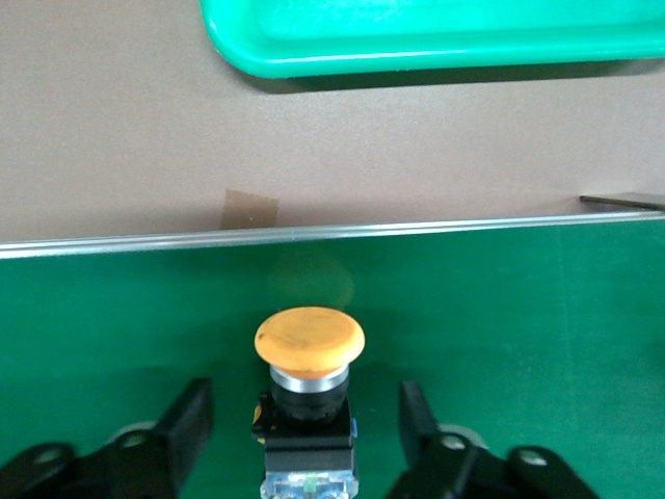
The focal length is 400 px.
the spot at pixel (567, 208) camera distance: 22.8 cm.
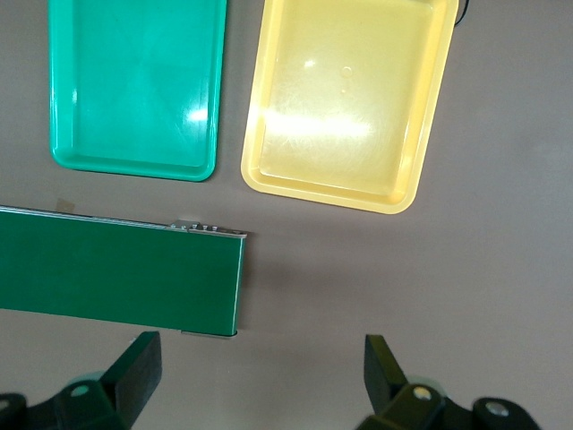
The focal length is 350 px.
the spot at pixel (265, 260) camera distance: 56.6 cm.
